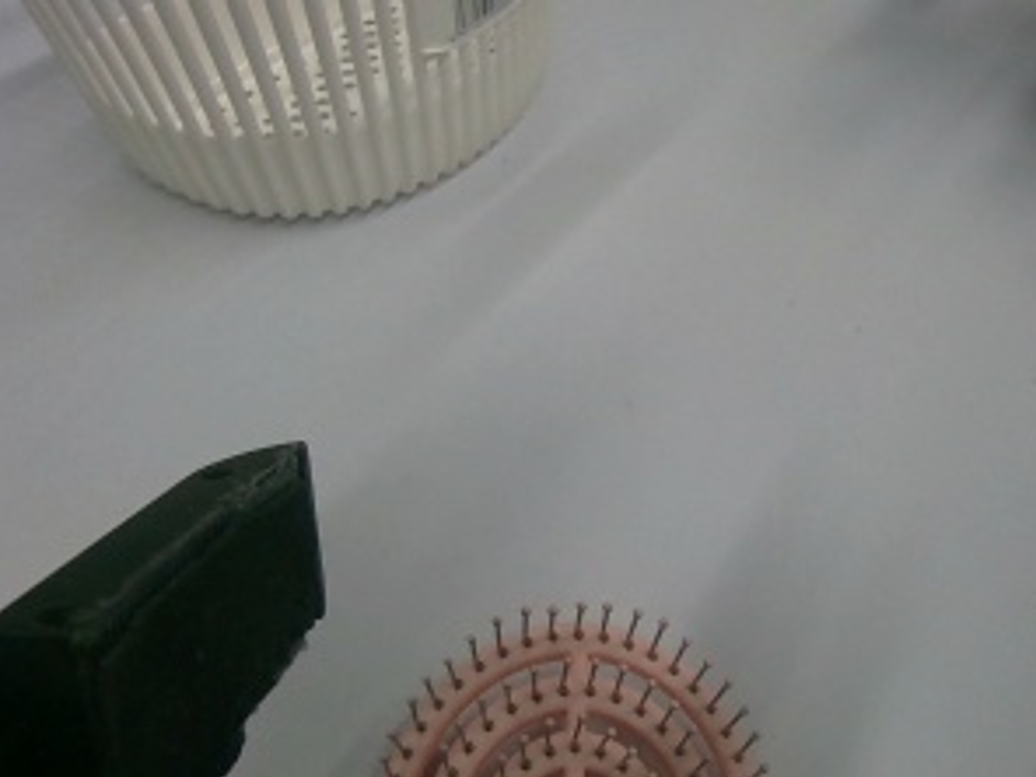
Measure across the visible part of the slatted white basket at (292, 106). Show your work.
Actual size ≈ 12.3 cm
Opposite edges: (92, 108), (523, 108)
Size in pixels = 523 − 92 = 431 px
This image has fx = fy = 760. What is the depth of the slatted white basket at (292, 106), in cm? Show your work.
Distance = focal length × actual size ÷ size in pixels = 760 × 12.3 ÷ 431 = 21.7 cm
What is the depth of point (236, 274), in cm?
21.7
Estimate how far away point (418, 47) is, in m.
0.199
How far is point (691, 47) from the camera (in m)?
0.295
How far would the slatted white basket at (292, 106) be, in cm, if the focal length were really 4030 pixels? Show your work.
Distance = focal length × actual size ÷ size in pixels = 4030 × 12.3 ÷ 431 = 115.0 cm
